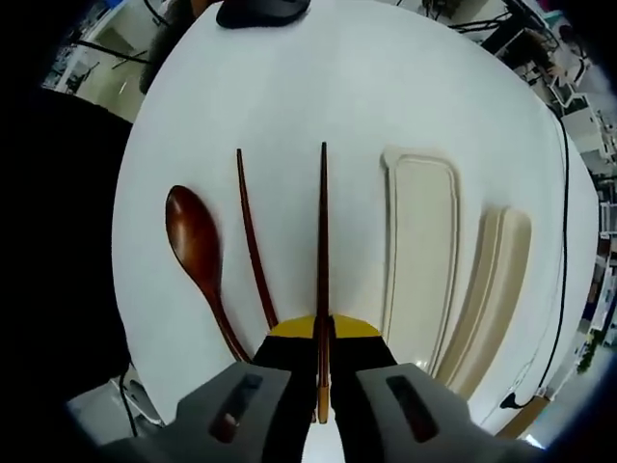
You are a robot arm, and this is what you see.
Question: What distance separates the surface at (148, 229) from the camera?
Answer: Its depth is about 12.0 centimetres.

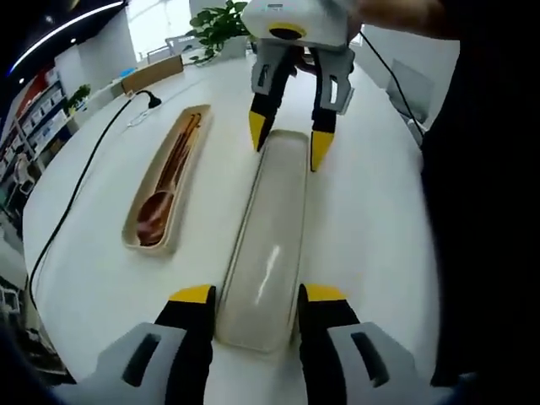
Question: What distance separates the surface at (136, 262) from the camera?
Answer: Its depth is about 13.2 centimetres.

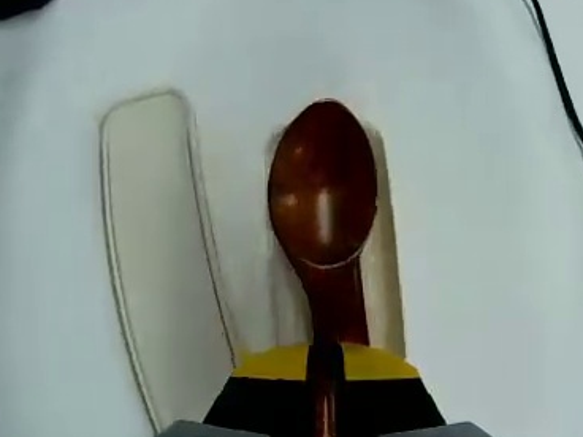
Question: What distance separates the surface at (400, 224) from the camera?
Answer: Its depth is about 15.9 centimetres.

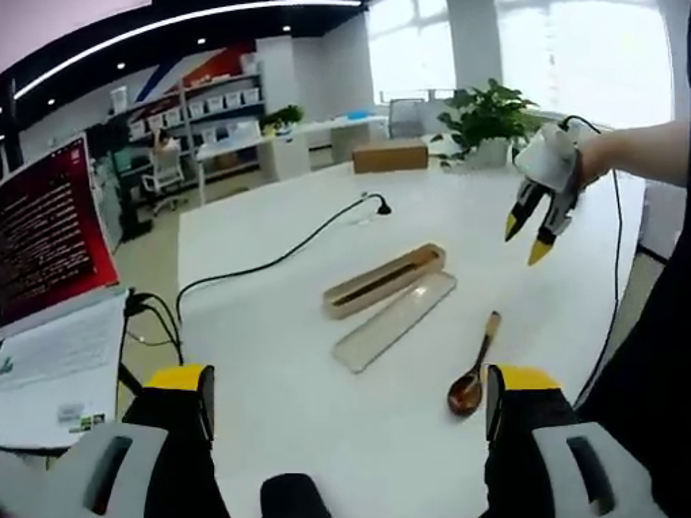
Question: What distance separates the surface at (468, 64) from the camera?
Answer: Its depth is about 236.7 centimetres.

